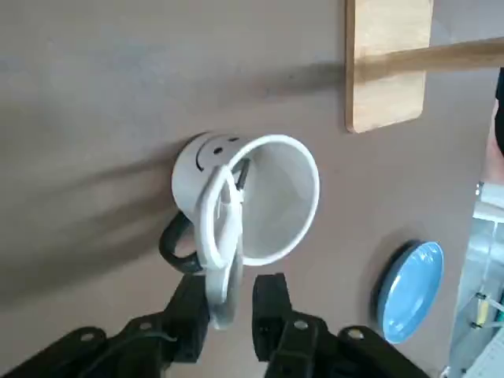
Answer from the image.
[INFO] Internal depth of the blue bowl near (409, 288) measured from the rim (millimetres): 19
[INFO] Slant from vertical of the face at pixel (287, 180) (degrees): 8
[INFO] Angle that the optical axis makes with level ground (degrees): 52
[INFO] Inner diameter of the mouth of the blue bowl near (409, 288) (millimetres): 184
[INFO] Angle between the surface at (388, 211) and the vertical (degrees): 90
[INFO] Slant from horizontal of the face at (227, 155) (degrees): 85
